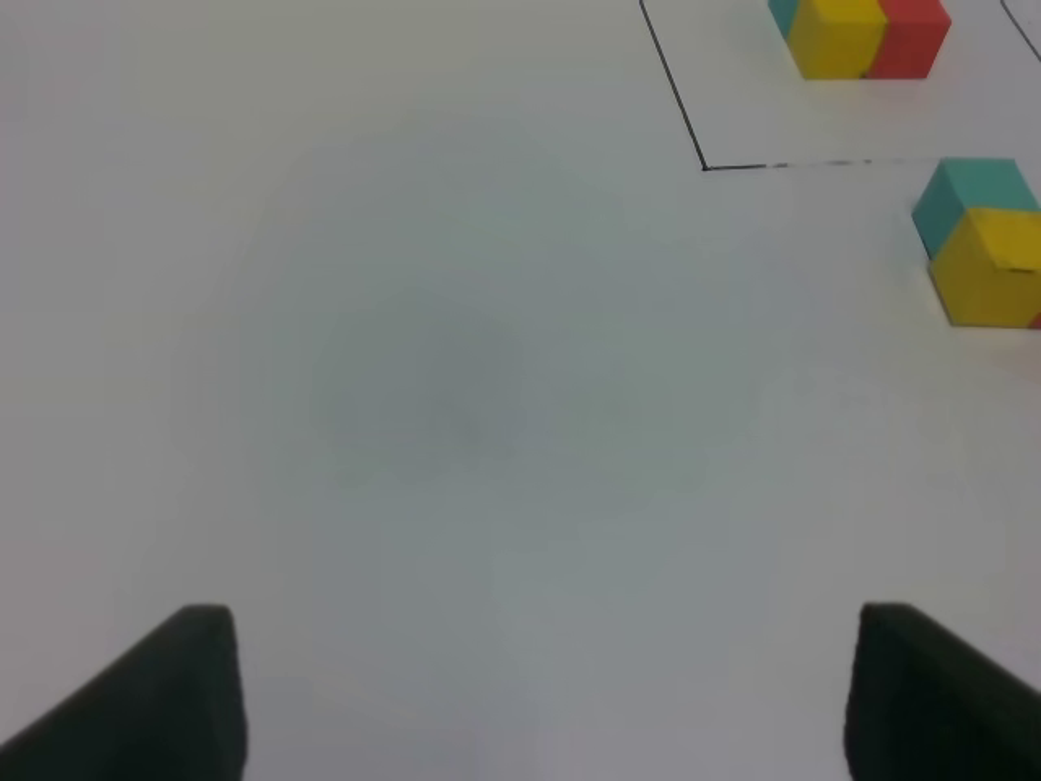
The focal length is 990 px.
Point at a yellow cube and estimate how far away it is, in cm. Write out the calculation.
Position in the image: (836, 33)
Endpoints: (788, 39), (882, 39)
Size in pixels = 882 - 788 = 94 px
True size ≈ 5.3 cm
Depth = focal length × true size / size in pixels = 990 × 5.3 / 94 = 55.8 cm
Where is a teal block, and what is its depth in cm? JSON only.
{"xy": [966, 183], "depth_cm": 47.7}
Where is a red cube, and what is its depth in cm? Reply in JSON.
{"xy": [919, 23], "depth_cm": 55.1}
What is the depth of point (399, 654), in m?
0.35
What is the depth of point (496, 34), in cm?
58.1
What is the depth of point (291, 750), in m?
0.33
